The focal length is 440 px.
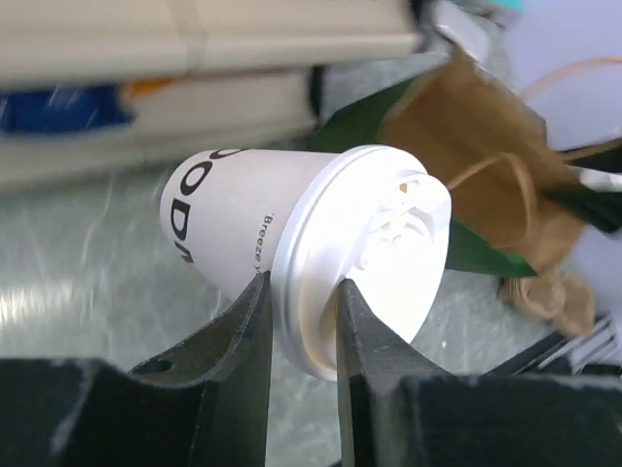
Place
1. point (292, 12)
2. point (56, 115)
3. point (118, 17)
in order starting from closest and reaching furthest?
point (118, 17)
point (292, 12)
point (56, 115)

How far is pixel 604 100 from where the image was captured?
0.836m

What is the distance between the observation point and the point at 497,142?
410mm

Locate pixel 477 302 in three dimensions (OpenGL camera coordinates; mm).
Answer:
(278, -116, -726)

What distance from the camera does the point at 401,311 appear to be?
172 millimetres

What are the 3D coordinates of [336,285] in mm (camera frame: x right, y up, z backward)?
(8, -17, -139)

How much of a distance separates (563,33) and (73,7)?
933mm

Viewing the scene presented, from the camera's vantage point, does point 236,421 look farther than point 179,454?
Yes

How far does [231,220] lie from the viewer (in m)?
0.166

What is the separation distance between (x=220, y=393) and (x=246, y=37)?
319 mm

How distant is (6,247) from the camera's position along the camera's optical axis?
425 millimetres

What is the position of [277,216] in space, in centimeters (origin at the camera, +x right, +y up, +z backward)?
(-1.1, 0.6, -14.8)

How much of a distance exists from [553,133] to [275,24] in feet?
2.631

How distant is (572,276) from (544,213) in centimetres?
42.4

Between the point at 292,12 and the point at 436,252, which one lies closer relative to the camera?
the point at 436,252

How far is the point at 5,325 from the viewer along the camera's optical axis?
0.412 m

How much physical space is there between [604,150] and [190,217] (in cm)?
40.1

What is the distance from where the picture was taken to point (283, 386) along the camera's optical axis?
1.745 ft

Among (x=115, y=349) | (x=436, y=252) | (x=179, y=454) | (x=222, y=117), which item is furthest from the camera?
(x=222, y=117)

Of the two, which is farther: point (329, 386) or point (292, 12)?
point (329, 386)

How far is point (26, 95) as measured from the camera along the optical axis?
15.79 inches

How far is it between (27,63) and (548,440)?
0.319 meters

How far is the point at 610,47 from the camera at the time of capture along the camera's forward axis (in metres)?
0.813
